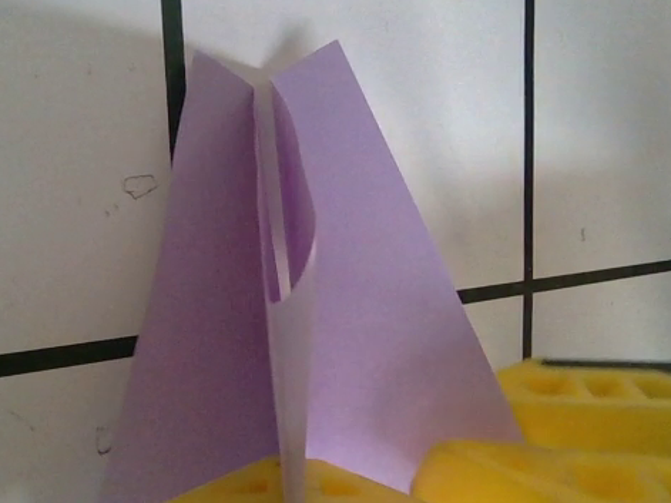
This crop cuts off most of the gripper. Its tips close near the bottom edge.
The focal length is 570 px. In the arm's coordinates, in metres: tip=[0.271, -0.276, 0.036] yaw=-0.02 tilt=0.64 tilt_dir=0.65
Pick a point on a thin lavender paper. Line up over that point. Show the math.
Thin lavender paper: at (198, 419)
Spot straight below the gripper: (225, 439)
Error right in the picture ≈ -0.005 m
Error up in the picture ≈ 0.005 m
Picture right, in the arm's axes = (cos(yaw), sin(yaw)) = (cos(-0.02), sin(-0.02)) = (1.000, -0.020)
Picture up, in the arm's axes = (-sin(yaw), cos(yaw)) = (0.020, 1.000)
Move = error right × picture right + error up × picture up = -0.005 × (1.000, -0.020) + 0.005 × (0.020, 1.000) = (-0.005, 0.005) m
New position = tip + move = (0.271, -0.276) + (-0.005, 0.005) = (0.266, -0.271) m
Length of the move = √((-0.005)² + 0.005²) = 0.007 m
Already lined up (within 0.02 m)? 0.007 < 0.02, so yes
